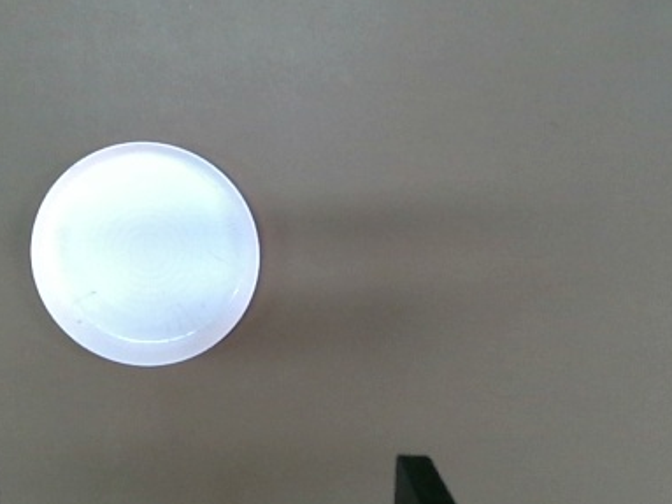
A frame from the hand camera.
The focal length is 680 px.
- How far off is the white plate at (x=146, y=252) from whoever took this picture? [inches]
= 22.0
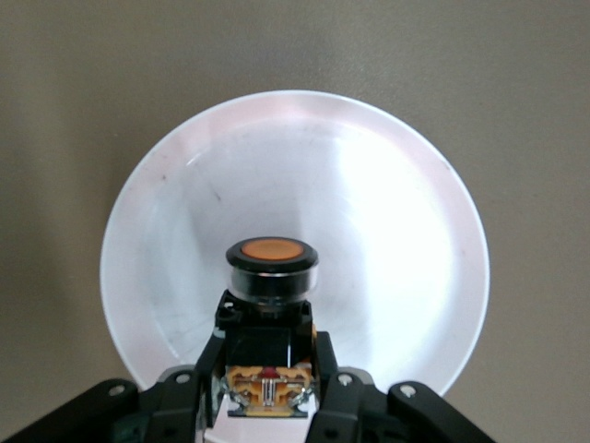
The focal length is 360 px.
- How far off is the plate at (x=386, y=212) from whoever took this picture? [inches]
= 6.8
